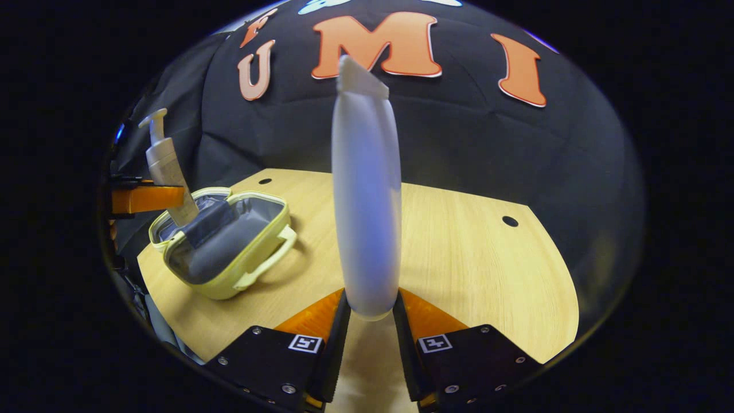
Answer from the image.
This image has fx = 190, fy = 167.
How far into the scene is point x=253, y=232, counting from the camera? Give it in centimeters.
37.0cm.
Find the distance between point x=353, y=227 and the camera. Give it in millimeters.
Looks like 89mm.
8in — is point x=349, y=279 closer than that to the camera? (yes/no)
yes
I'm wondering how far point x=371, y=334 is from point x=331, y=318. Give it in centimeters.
Looks like 14.1cm.
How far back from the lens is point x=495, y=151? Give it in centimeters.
40.1cm from the camera.
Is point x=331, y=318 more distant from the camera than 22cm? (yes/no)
no
